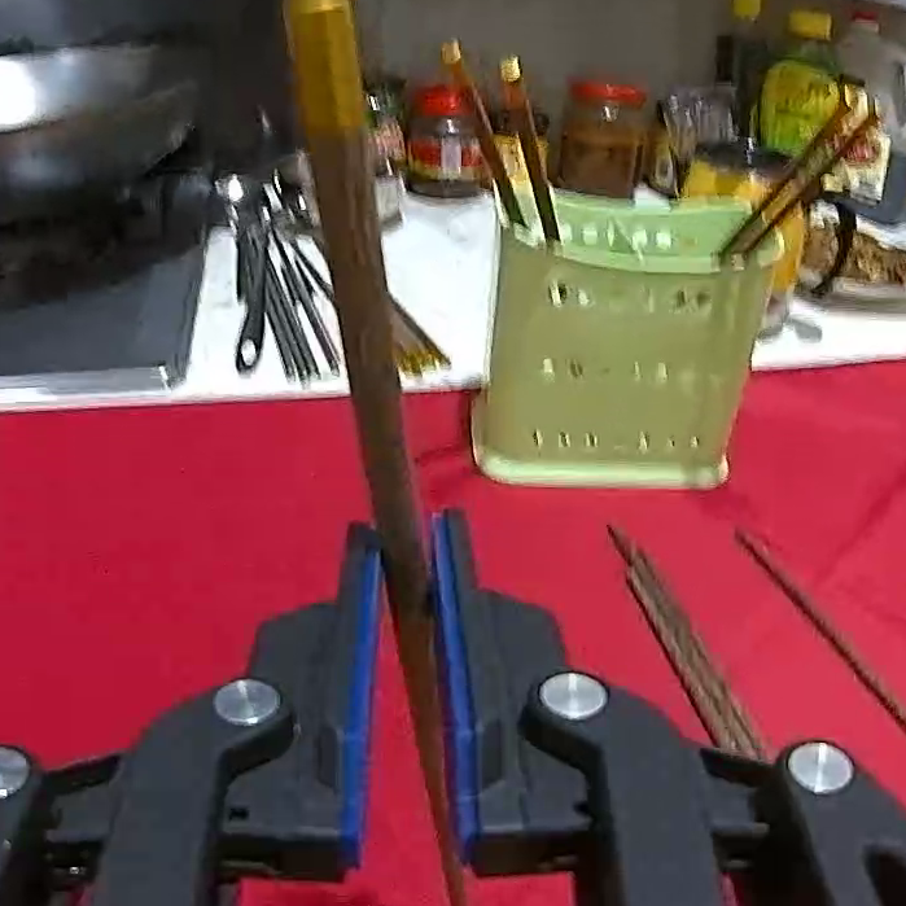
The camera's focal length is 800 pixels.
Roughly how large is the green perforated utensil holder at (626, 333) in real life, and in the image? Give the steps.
True size ≈ 15.3 cm
Edges: (601, 485), (645, 207)
Apparent size = √((645 - 601)² + (485 - 207)²) = 281 px
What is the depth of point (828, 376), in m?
0.51
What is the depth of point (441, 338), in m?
0.55
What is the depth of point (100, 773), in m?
0.07
